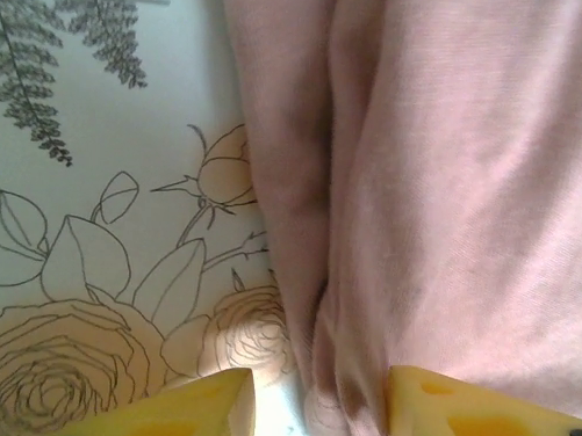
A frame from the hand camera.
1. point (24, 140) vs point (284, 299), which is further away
Point (284, 299)
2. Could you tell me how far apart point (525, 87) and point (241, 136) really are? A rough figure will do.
Approximately 3 in
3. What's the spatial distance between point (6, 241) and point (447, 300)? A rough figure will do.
Approximately 4 in
